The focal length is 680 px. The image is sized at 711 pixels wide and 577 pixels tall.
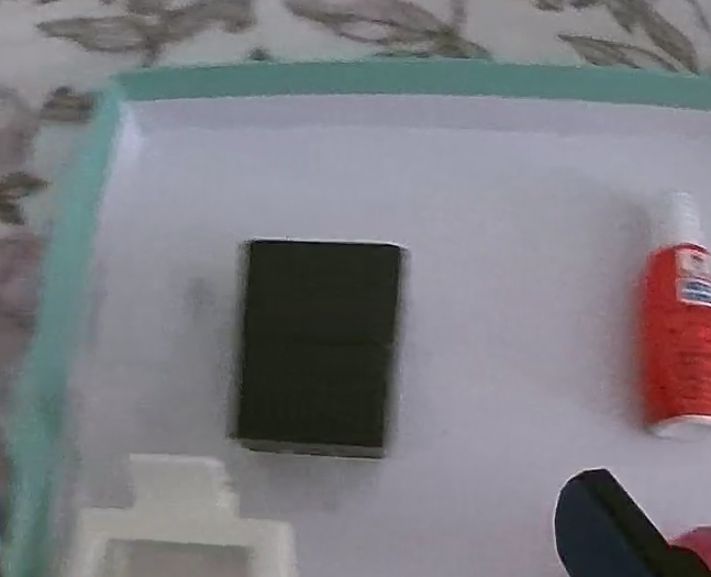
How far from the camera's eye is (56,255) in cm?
17.0

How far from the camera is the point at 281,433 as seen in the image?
0.503 ft

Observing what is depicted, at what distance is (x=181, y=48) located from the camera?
23.5 centimetres

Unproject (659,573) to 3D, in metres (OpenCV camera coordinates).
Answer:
(0.041, 0.037, 0.078)

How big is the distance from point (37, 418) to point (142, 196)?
8.3cm

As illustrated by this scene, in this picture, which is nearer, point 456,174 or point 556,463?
point 556,463

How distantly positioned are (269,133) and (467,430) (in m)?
0.11

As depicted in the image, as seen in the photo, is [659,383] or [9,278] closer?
[659,383]

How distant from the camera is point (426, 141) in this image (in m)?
0.21

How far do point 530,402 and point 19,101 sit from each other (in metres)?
0.21

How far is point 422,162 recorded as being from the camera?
21.2 centimetres

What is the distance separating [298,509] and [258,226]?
0.08m

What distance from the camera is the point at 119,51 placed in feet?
0.77

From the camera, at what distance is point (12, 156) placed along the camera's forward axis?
219 millimetres

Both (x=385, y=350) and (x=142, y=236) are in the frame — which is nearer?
(x=385, y=350)

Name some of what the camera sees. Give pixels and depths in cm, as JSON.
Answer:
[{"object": "white slotted plastic holder", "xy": [182, 576], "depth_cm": 14.2}, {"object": "black rectangular charger block", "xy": [320, 345], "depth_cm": 16.0}, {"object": "white cap", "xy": [676, 220], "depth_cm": 18.7}]

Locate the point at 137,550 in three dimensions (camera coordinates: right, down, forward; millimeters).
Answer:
(-49, 61, 144)

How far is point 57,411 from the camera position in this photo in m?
0.16
